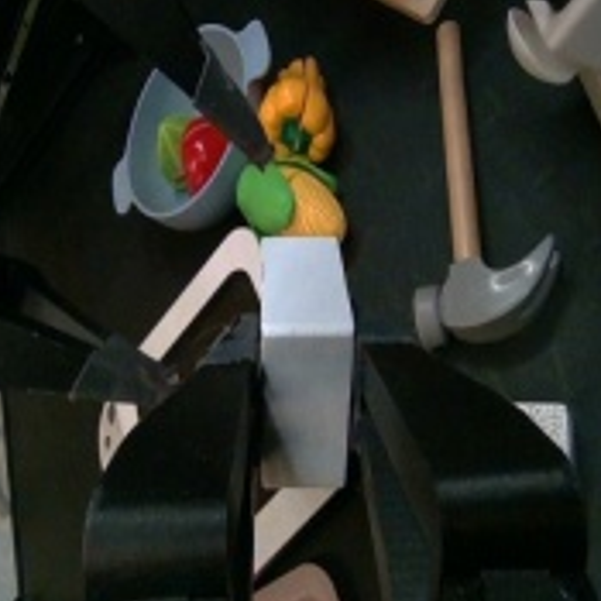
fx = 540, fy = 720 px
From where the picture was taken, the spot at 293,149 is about 0.38 m away.
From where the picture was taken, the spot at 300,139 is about 0.38 m away.
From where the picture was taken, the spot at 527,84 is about 0.32 m away.
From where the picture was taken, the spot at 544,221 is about 0.30 m away.
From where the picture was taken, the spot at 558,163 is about 0.30 m away.
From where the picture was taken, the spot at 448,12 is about 0.37 m away.
